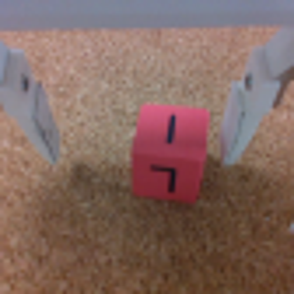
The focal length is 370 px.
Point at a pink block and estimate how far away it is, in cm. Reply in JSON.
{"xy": [169, 152], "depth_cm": 16.5}
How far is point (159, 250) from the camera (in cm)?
17.4
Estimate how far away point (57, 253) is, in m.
0.172
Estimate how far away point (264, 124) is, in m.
0.230
